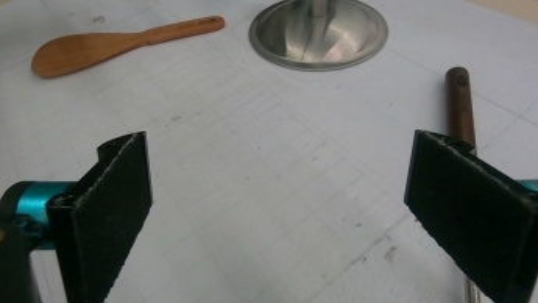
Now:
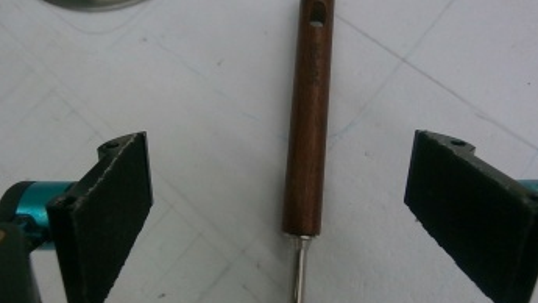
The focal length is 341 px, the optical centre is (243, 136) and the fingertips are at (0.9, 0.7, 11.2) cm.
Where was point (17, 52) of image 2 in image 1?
[254, 84]
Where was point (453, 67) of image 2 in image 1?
out of view
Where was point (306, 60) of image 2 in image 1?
[456, 101]
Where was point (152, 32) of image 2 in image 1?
[343, 84]
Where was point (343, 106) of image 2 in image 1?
[481, 135]
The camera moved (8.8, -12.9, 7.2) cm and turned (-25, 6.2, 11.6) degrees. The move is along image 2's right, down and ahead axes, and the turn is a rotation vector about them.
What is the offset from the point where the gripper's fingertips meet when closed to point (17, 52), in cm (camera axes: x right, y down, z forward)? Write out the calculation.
Same point in image 1: (254, 84)
Lens distortion: small
Corrected for the turn = (254, 84) rotated by (25, -6.2, -11.6) degrees = (185, -88)
Shift in x = 185 - 17 = 168 px
Pixels from centre = 185 - 243 = -58 px
Depth = (focal length * move right - pixels from centre * move ahead) / shift = (341 * 8.8 - (-58) * 7.2) / 168 = (3000.8 - (-417.6)) / 168 = 3418.4 / 168 = 20.3 cm
Right of the camera = (x - centre x) * depth / focal length = (17 - 243) * 20.3 / 341 = -13.5 cm
Down from the camera = (y - centre y) * depth / focal length = (52 - 136) * 20.3 / 341 = -5.0 cm
From the fingertips = (right, down, depth) - fingertips = (-13.5, -5.0, 20.3) - (0.9, 0.7, 11.2) = (-14.4, -5.7, 9.1) cm
Between the fingers? no
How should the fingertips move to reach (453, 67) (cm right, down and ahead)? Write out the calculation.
Same point in image 1: out of view, so can't triangulate
Estimated depth ≈ 16.8 cm
Right of the camera ≈ 10.5 cm
Down from the camera ≈ -3.4 cm
From the fingertips = (right, down, depth) - fingertips = (10.5, -3.4, 16.8) - (0.9, 0.7, 11.2) = (9.6, -4.1, 5.6) cm
Between the fingers? no
